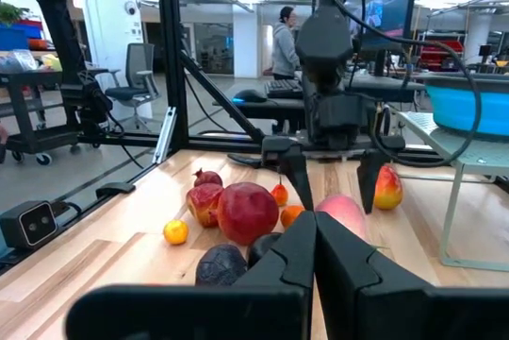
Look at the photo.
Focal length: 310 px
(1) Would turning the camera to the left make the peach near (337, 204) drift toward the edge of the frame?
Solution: yes
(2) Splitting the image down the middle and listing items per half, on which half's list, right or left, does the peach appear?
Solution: right
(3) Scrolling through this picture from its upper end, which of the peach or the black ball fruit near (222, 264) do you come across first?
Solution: the peach
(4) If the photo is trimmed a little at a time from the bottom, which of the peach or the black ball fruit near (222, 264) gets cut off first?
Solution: the black ball fruit
